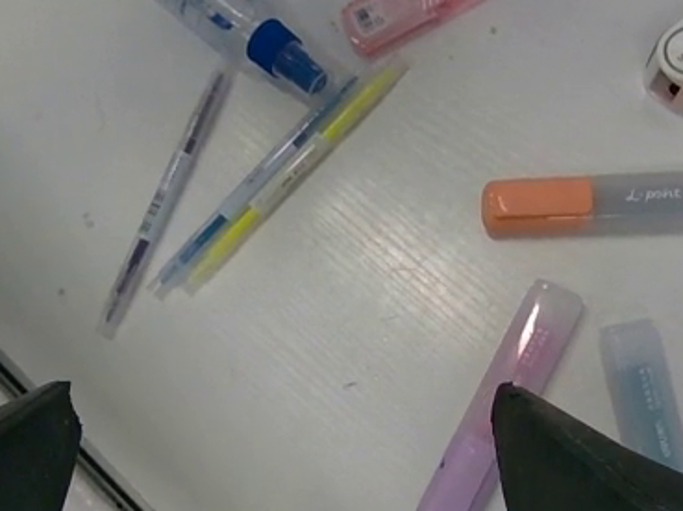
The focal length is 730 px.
The distance between the lens and the blue-capped tube at pixel x=223, y=4 is 35 cm.
